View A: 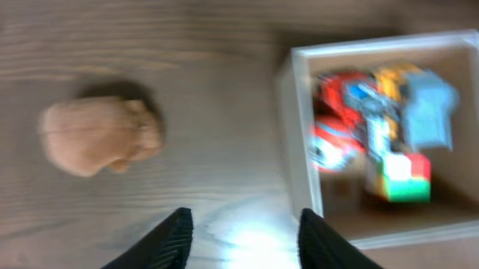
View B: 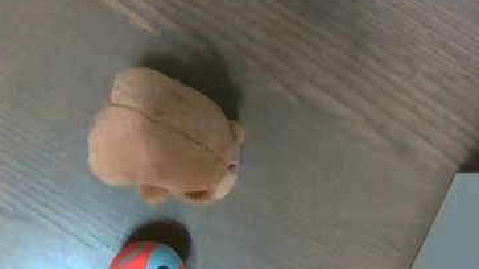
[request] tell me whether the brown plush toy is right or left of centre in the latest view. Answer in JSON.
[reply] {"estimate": "left"}
